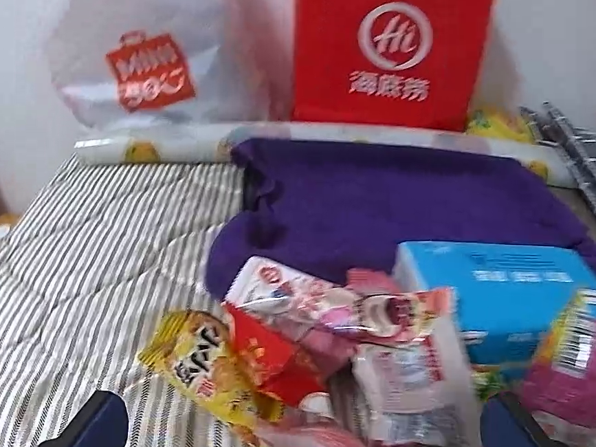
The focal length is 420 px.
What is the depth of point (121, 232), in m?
0.36
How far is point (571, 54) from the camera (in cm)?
52.7
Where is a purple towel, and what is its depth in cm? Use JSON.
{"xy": [325, 208], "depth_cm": 39.9}
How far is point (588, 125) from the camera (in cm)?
61.6
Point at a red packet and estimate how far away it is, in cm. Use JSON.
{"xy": [283, 372], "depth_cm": 19.7}
